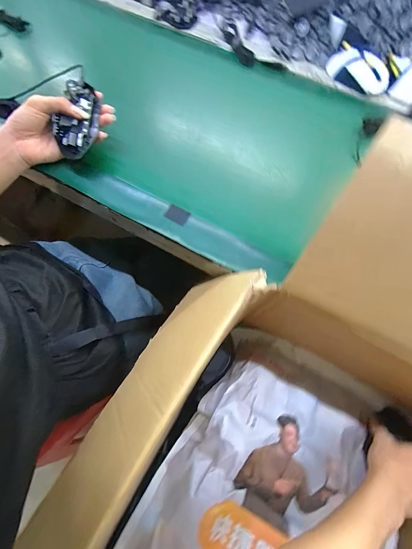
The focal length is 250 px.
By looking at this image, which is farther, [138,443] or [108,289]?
[108,289]

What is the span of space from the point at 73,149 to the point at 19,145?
0.07 m

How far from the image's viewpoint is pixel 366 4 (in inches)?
19.29

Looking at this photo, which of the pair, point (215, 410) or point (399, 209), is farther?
point (215, 410)

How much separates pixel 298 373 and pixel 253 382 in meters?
0.09

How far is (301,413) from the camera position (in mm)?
428

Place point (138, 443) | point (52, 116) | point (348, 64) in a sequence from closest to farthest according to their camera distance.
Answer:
point (138, 443), point (52, 116), point (348, 64)

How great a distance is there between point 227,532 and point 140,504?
0.14 meters

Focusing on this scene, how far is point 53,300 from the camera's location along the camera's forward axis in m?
0.40

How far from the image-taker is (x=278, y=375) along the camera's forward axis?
0.45m

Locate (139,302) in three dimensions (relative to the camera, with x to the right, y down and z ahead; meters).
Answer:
(-0.135, 0.057, 0.500)

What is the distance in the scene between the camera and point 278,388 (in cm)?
44.2

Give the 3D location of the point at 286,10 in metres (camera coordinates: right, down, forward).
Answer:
(0.170, -0.557, 0.522)

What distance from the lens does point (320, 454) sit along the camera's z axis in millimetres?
404

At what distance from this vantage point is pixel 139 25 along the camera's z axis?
0.54m

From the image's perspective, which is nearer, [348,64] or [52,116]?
[52,116]

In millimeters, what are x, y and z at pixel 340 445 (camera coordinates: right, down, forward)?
(223, 283, 410)

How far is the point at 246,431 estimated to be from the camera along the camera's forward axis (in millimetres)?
389

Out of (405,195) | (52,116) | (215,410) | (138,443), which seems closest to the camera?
(405,195)

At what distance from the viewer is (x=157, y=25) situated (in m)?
0.54

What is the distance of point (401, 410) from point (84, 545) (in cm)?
48.7

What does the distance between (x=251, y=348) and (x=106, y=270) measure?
33.8 centimetres

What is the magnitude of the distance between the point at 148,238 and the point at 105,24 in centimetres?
56.8
